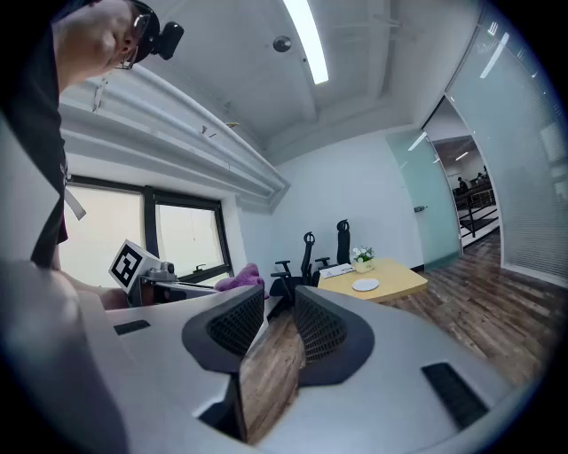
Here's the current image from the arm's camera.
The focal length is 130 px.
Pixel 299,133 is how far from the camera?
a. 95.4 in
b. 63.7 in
a
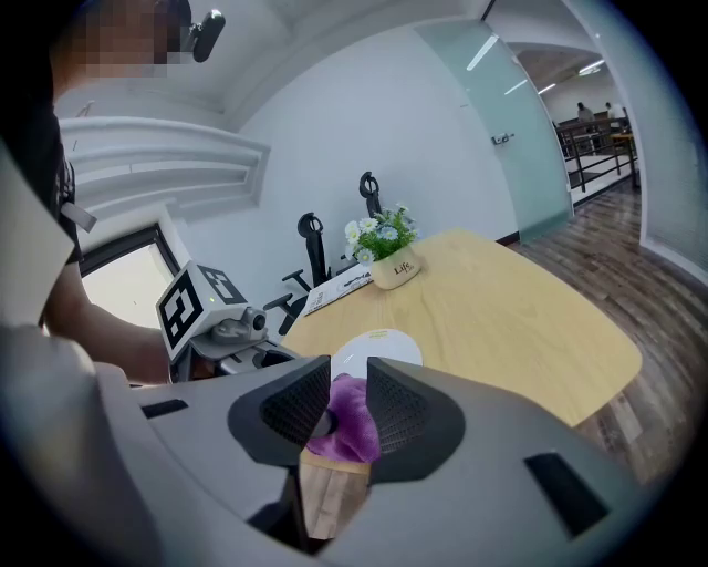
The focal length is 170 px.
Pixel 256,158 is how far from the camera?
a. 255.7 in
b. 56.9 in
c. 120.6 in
b
